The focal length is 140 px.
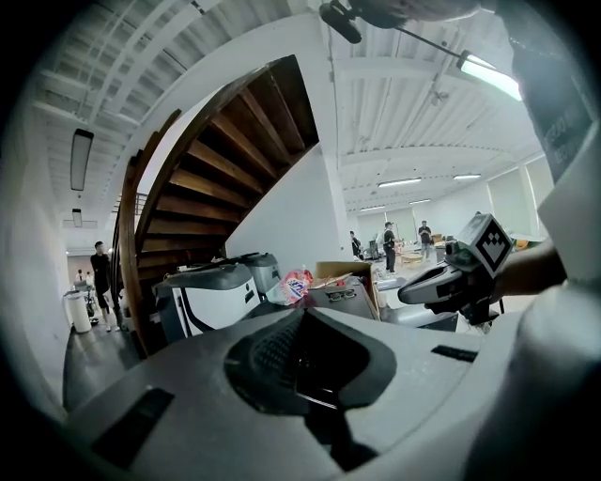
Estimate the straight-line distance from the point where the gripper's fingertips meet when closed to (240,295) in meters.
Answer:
0.86

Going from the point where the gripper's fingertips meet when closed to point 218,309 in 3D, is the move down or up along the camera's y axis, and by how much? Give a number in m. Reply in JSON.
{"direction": "down", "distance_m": 0.330}

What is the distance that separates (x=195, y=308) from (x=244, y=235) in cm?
146.2

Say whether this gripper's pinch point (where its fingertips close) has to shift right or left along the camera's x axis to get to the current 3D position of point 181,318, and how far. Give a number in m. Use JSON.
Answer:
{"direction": "left", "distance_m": 0.724}

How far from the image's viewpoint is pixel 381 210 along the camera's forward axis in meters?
4.58

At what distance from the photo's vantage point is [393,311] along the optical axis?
0.90 meters

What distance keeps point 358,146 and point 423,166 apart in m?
2.18

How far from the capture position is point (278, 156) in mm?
1566

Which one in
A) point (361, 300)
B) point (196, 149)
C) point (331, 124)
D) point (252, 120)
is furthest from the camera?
point (331, 124)

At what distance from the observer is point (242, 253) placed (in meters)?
2.03

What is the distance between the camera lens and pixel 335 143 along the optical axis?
1.58 metres

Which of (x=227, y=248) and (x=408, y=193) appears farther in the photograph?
(x=408, y=193)

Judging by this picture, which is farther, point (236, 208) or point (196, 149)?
point (236, 208)

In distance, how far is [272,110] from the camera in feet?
3.34

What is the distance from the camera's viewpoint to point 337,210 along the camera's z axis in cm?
196.0

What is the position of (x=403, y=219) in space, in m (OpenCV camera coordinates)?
(3.554, -0.735, 4.384)

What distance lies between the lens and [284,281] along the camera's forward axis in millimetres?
757

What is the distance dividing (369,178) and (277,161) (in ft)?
9.06

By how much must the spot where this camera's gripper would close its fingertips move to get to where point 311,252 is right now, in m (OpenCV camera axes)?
(0.108, 0.106, 1.753)

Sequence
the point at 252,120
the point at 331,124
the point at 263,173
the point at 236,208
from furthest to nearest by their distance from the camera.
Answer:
the point at 236,208 → the point at 263,173 → the point at 331,124 → the point at 252,120

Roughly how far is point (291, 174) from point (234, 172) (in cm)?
81.0

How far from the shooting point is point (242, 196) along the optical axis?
1771 mm

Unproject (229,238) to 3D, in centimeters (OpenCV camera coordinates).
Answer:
(-113.1, -3.1, 206.6)

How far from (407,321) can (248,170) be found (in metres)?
2.03

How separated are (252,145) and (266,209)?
2.867 feet

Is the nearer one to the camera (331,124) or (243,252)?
(331,124)

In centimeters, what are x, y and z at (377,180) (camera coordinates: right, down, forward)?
(205.5, -162.0, 345.0)
